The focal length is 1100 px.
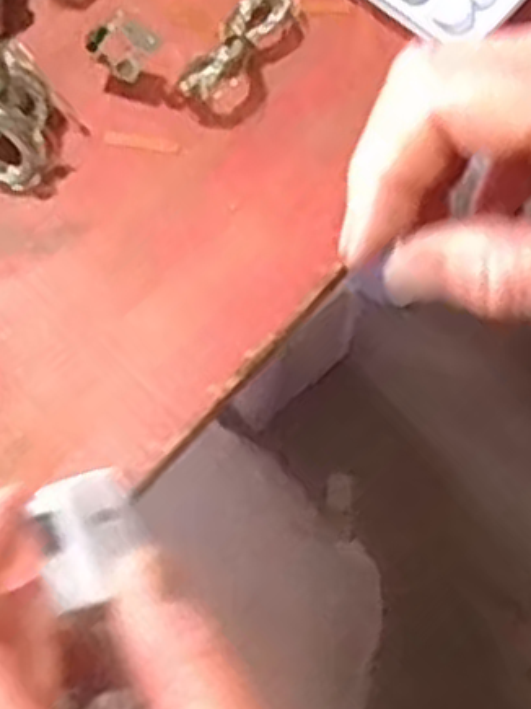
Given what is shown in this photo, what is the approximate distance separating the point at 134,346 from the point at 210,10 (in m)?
0.105

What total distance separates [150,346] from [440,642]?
0.562 meters

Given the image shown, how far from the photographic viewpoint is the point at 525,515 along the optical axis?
815 mm

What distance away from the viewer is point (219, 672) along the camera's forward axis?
0.756 feet

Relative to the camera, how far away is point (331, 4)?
32.5 cm

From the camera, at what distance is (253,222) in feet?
1.001

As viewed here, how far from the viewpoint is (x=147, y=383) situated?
0.295 metres

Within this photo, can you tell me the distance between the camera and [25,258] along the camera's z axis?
305mm

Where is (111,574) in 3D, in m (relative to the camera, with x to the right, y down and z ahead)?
(-0.031, 0.045, 0.238)

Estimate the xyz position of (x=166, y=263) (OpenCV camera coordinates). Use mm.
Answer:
(-27, -25, 304)

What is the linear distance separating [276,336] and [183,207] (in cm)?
4.6

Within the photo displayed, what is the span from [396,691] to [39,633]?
23.35 inches

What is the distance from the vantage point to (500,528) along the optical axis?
0.815m

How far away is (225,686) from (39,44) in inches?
7.62

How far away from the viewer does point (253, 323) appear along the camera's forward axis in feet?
0.976

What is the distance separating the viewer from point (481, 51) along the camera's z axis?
239mm

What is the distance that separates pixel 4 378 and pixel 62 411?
1.8 centimetres

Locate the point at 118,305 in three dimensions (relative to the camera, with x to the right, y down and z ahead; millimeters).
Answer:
(-39, -14, 301)
